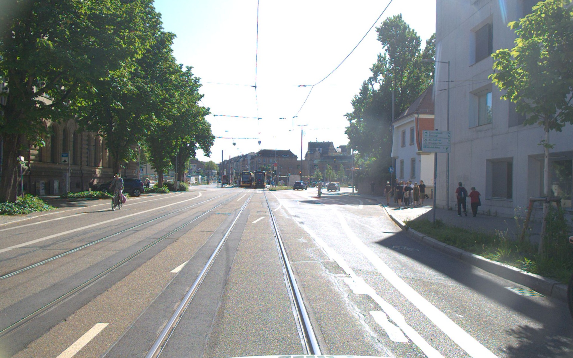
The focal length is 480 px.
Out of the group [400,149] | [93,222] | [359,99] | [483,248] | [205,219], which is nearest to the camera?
[483,248]

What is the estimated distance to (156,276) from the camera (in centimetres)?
770

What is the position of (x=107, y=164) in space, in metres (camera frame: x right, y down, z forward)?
(-19.79, -1.20, 51.98)

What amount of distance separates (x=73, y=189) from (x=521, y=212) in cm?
3978

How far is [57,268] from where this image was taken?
8191 millimetres

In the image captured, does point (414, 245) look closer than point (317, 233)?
Yes

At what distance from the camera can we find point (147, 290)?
659 cm

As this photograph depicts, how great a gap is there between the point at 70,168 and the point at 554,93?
1596 inches

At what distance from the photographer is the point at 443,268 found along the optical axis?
29.4 feet

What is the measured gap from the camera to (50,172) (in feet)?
123

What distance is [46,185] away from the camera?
36924mm

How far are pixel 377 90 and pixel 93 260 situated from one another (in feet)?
199

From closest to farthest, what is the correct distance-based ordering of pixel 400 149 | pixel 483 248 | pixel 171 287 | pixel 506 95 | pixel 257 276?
pixel 171 287 → pixel 257 276 → pixel 506 95 → pixel 483 248 → pixel 400 149

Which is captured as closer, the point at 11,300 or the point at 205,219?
the point at 11,300

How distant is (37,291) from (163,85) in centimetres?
3013

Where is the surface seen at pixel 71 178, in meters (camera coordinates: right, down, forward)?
(-18.96, 0.23, 41.67)

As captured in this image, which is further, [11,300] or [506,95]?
[506,95]

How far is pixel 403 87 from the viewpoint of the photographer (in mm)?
67832

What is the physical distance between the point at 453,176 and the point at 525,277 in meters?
21.5

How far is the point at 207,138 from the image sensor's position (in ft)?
215

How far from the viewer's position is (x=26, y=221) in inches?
732

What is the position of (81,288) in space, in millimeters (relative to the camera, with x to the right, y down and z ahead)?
(-2988, 1533, 6869)

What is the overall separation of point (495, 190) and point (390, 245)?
14030mm
